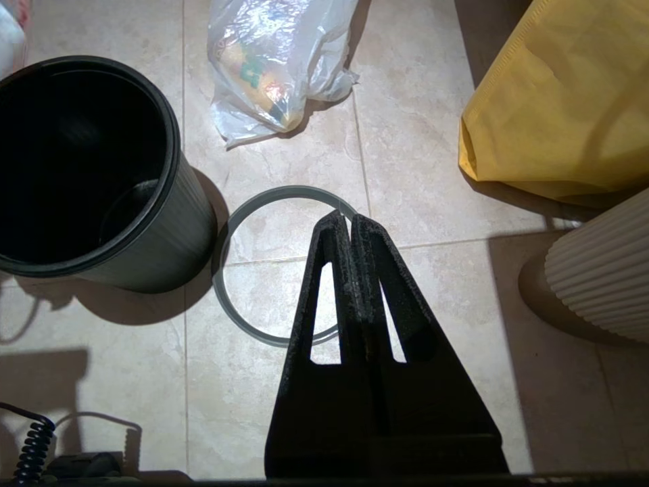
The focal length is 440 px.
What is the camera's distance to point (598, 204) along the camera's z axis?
68.6 centimetres

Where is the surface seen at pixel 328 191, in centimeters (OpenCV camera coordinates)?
(0.5, -8.5, 72.5)

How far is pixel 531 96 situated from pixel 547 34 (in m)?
0.079

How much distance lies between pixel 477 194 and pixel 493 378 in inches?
11.37

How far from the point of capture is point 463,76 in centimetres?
77.6

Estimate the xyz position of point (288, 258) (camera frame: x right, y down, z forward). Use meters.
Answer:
(-0.059, 0.024, 0.698)

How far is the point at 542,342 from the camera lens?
653 mm

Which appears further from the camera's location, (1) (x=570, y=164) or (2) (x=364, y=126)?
(2) (x=364, y=126)

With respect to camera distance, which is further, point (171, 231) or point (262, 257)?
point (262, 257)

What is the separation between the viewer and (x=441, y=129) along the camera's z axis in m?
0.751

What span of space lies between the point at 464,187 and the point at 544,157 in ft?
0.506

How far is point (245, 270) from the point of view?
694 mm

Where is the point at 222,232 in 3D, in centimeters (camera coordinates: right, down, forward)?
(-16.7, -1.8, 70.8)

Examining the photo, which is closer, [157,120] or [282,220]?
[157,120]

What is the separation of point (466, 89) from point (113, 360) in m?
0.734

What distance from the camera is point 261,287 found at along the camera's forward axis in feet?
2.252

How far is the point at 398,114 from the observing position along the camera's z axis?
2.491ft

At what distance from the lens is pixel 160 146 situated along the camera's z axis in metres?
0.621

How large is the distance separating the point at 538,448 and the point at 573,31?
1.756 ft

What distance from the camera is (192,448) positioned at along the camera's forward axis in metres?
0.620

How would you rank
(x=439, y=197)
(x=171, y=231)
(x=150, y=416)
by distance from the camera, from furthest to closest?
(x=439, y=197), (x=150, y=416), (x=171, y=231)

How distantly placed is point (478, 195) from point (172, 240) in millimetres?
481

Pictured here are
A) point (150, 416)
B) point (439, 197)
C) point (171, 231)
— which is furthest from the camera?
point (439, 197)
